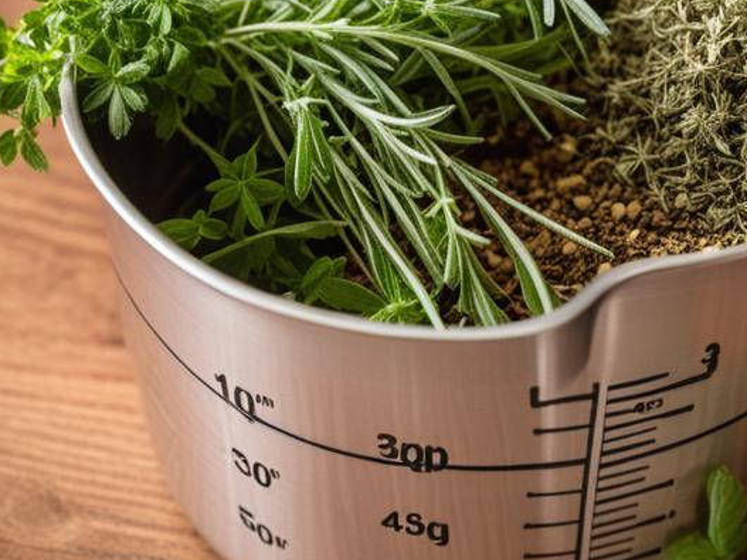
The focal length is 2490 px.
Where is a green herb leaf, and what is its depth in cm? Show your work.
Pixel: (726, 512)
Edge pixels: (720, 465), (732, 555)
Span in the image = √((732 - 720)² + (555 - 465)²) = 91 px
Physical span ≈ 1.0 cm
Distance from the camera = focal length · physical span / span in the image = 2490 · 1.0 / 91 = 27.4 cm
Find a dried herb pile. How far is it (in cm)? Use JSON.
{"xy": [744, 64], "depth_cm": 28.7}
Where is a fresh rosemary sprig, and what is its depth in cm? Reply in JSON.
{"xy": [353, 16], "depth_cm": 29.0}
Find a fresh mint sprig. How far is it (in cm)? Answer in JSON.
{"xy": [712, 542], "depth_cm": 28.5}
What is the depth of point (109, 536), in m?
0.308
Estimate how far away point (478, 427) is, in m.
0.262
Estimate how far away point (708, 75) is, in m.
0.287
